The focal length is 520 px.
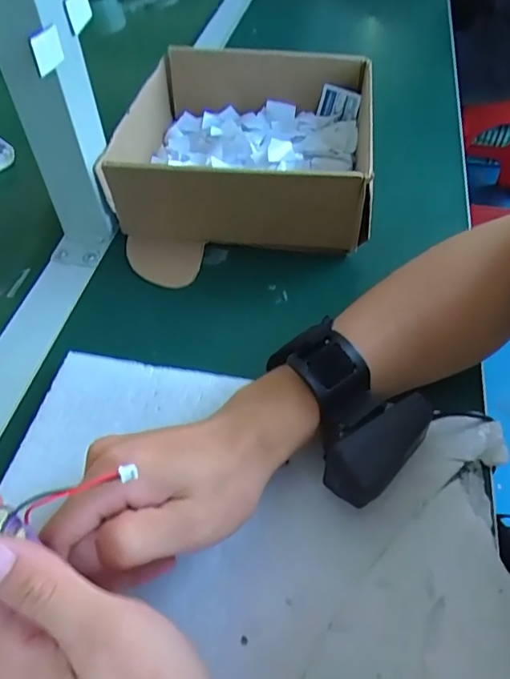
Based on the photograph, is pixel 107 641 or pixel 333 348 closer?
pixel 107 641

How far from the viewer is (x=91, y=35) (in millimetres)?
934

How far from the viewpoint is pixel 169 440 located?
9.42 inches

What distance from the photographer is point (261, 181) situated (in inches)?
14.74

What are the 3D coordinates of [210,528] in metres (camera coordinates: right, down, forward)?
(-0.019, 0.081, 0.221)

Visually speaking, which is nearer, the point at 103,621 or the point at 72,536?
the point at 103,621

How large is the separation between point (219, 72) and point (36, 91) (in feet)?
0.731

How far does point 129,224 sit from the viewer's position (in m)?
0.424

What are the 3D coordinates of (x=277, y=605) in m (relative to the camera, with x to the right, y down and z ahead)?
(0.011, 0.132, 0.255)

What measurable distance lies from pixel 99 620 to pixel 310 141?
422 mm

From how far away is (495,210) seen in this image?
1.393 m

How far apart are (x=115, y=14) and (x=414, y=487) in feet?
3.064

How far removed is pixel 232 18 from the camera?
71.6 centimetres

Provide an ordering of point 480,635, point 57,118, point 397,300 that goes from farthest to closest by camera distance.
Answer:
1. point 57,118
2. point 397,300
3. point 480,635

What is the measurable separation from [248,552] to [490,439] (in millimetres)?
161

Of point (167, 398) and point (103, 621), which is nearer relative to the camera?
point (103, 621)

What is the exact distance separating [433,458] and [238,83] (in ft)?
1.343

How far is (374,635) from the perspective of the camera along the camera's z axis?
244 mm

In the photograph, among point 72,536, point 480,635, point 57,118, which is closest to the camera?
point 72,536

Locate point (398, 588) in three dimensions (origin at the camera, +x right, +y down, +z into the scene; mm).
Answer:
(71, 123, 255)

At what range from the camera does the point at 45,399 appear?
1.083 feet

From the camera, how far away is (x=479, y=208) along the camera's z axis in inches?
54.42

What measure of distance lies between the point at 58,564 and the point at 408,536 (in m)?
0.177
